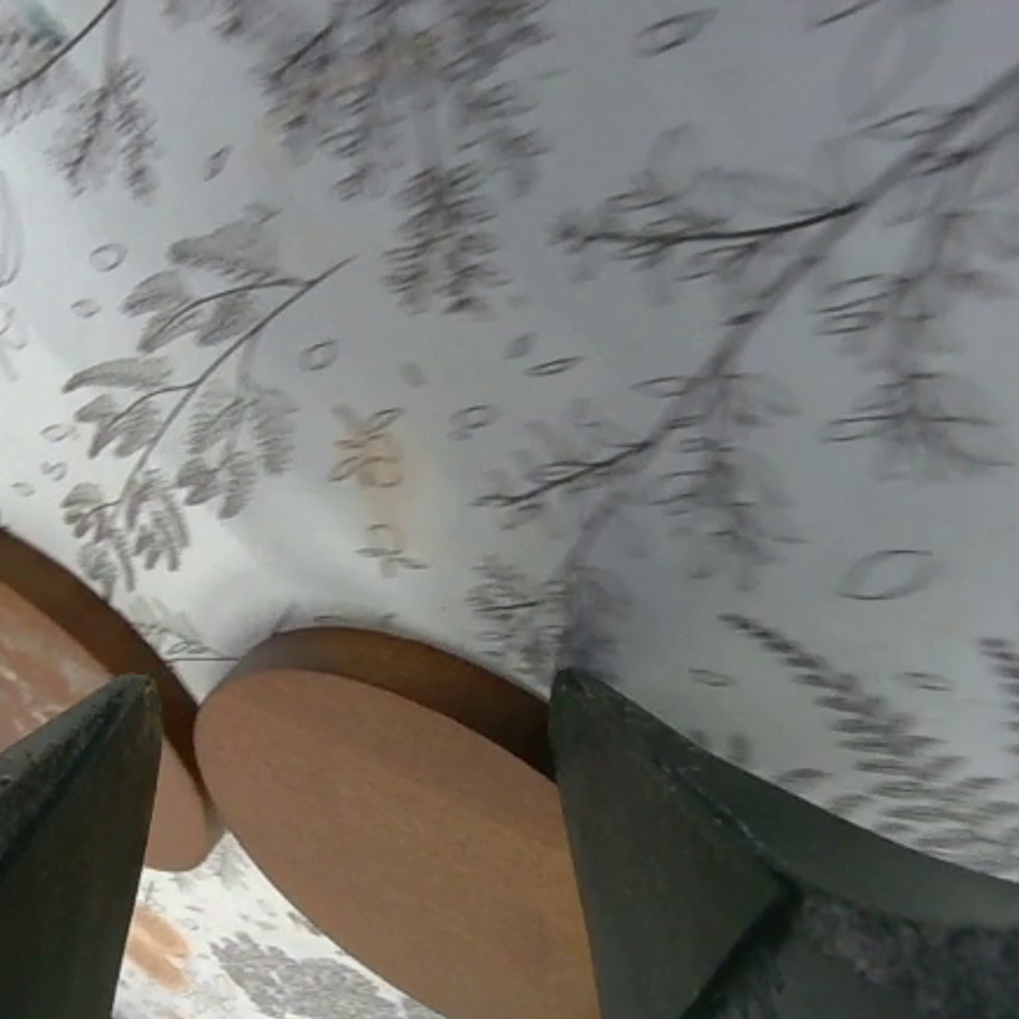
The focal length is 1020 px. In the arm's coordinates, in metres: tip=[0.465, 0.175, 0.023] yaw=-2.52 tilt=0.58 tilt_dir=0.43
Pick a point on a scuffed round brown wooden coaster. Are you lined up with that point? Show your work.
Scuffed round brown wooden coaster: at (375, 750)
Where the gripper would land: (419, 621)
Gap right in the image ~ -0.002 m
Gap up in the image ~ -0.023 m
Image right, in the arm's axes = (cos(yaw), sin(yaw)) = (cos(-2.52), sin(-2.52)) = (-0.813, -0.582)
Image up, in the arm's axes = (-sin(yaw), cos(yaw)) = (0.582, -0.813)
Move = gap right * image right + gap up * image up = -0.002 * (-0.813, -0.582) + (-0.023) * (0.582, -0.813) = (-0.012, 0.020) m
New position = tip + move = (0.465, 0.175) + (-0.012, 0.020) = (0.453, 0.195) m
Length of the move = sqrt((-0.012)**2 + 0.020**2) = 0.023 m
Lined up (within 0.02 m)? 0.023 >= 0.02, so no
